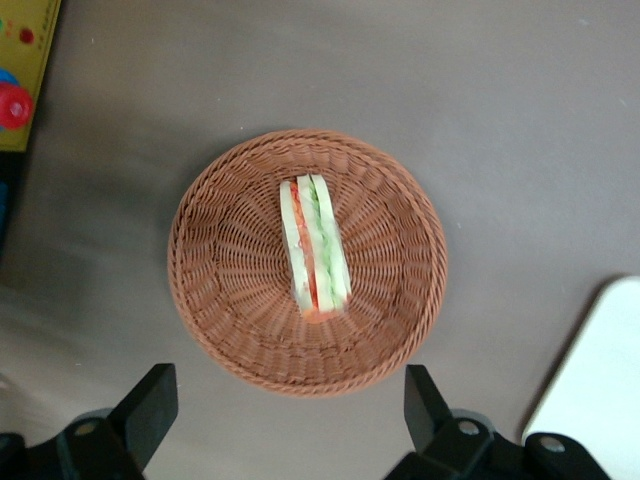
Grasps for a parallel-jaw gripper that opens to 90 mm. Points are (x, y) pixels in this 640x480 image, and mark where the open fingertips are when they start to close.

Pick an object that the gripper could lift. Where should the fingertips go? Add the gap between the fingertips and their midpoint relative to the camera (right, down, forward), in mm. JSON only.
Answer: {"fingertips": [[279, 274], [356, 243]], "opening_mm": 80, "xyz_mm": [-6, 14, 373]}

